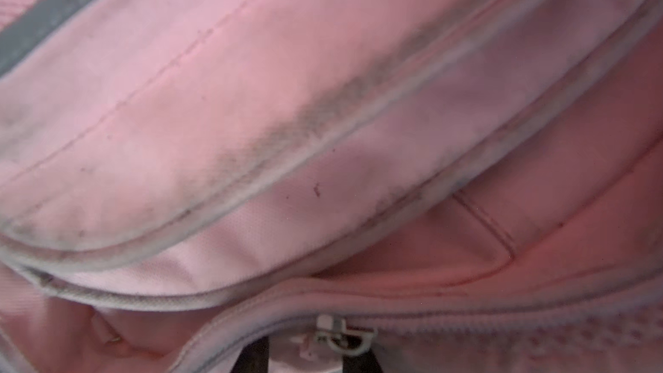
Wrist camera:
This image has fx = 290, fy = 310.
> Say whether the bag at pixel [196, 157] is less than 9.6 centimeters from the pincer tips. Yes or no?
Yes
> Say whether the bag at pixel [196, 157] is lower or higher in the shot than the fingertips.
Higher
